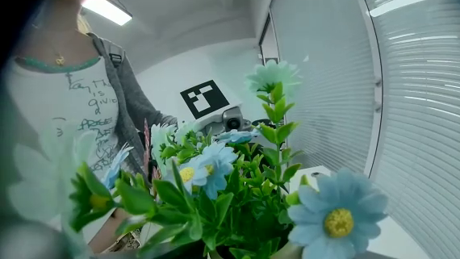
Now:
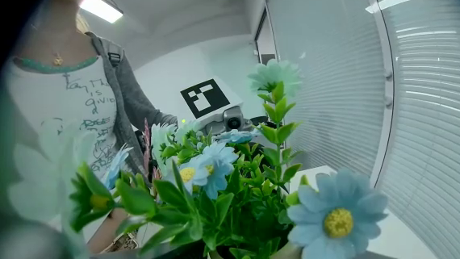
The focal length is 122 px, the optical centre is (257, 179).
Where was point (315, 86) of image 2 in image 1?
[315, 91]
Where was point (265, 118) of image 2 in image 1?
[267, 121]
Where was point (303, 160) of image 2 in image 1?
[302, 161]
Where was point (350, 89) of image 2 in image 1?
[346, 95]
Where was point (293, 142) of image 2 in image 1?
[292, 144]
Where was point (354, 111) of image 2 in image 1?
[349, 115]
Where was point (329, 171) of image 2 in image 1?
[327, 171]
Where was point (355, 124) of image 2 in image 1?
[350, 127]
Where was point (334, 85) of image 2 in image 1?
[332, 91]
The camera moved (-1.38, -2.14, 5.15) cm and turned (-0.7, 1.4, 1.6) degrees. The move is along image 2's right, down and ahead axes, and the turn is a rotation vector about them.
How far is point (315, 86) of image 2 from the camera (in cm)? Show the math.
Same point in image 1: (315, 91)
Lens distortion: too large to triangulate
Depth ≈ 62.5 cm
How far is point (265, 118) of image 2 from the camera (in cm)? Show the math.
Same point in image 1: (267, 121)
Lens distortion: small
With the camera's turn undone = (267, 121) rotated by (0.7, -1.4, -1.6) degrees = (262, 119)
Parallax in x = 262 − 265 = -3 px, too small to triangulate
Depth ≈ 92.3 cm
